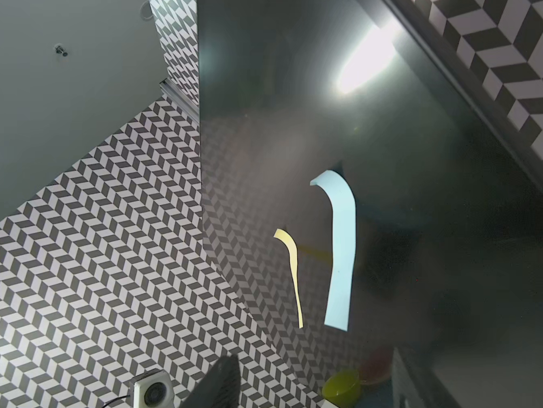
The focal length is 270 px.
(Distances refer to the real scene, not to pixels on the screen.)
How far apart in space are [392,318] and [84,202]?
2.762 feet

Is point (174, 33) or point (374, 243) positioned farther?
point (174, 33)

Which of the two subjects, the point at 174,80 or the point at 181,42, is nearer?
the point at 181,42

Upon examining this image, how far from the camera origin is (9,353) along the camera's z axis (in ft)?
2.219

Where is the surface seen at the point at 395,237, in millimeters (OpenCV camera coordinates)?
(56, 14, 117)

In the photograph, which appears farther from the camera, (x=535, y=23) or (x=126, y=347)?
(x=126, y=347)

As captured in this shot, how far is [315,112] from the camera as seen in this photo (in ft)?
0.386

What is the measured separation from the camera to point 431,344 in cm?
13.6

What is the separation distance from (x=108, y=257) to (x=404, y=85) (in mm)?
840

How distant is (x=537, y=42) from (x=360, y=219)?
0.225 meters

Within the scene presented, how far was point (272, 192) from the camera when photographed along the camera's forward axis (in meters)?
0.193

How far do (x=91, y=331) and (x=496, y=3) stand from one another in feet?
3.033

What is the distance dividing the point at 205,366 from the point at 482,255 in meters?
0.811

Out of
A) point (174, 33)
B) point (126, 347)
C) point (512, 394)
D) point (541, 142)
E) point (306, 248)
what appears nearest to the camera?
point (512, 394)

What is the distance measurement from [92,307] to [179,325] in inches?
8.59

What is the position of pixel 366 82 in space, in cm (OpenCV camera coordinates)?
(3.2, -3.8, 8.9)

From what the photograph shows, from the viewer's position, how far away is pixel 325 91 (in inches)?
4.19

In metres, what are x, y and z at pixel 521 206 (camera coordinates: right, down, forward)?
(0.071, 0.001, 0.071)

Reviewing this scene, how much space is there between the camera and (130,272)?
2.495 ft

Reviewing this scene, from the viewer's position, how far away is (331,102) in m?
0.106

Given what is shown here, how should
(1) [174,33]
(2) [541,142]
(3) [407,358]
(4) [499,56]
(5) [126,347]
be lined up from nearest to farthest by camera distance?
1. (3) [407,358]
2. (4) [499,56]
3. (2) [541,142]
4. (1) [174,33]
5. (5) [126,347]

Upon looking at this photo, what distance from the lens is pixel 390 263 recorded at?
0.129 m

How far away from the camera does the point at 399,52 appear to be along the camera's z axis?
0.249ft
